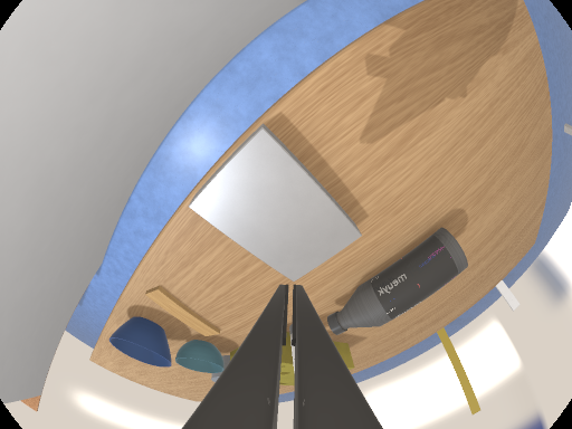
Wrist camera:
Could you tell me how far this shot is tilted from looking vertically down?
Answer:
33 degrees
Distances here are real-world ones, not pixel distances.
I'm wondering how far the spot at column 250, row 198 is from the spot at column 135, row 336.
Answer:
290mm
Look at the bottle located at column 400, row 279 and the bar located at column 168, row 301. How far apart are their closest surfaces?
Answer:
171mm
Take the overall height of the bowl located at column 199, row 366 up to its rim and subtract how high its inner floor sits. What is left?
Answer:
37mm
